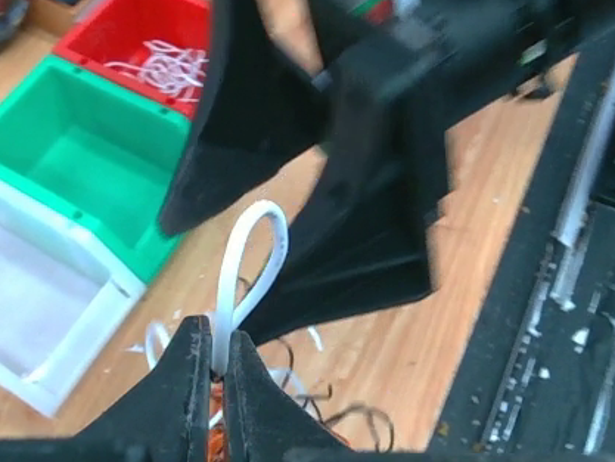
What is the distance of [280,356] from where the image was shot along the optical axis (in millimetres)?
490

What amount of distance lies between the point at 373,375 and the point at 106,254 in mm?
220

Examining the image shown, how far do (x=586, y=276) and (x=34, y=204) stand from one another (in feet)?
1.44

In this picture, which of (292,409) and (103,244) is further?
(103,244)

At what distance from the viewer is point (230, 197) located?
0.28m

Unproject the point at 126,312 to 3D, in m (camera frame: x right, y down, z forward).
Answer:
(-0.138, 0.062, 0.468)

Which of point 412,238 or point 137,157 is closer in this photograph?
point 412,238

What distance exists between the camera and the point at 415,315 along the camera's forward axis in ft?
1.70

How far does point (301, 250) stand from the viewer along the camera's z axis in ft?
0.67

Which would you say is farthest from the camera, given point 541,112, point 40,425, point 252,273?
point 541,112

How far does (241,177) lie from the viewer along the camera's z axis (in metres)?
0.28

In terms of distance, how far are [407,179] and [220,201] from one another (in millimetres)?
109

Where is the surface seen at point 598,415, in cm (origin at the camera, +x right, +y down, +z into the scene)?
(20.8, 13.5, 48.6)

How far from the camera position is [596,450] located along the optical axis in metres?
0.47

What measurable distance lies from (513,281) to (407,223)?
1.161 feet

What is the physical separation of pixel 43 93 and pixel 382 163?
16.97 inches

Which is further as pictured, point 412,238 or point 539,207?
point 539,207

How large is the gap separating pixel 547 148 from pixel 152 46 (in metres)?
0.38

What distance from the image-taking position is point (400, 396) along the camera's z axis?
484 millimetres

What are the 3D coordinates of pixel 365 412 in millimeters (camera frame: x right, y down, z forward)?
(41, 135, 475)

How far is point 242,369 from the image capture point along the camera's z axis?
0.11 metres

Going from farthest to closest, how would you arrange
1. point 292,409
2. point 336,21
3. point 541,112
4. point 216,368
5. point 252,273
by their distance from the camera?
point 541,112
point 252,273
point 336,21
point 216,368
point 292,409

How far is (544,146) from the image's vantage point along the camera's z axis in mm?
612
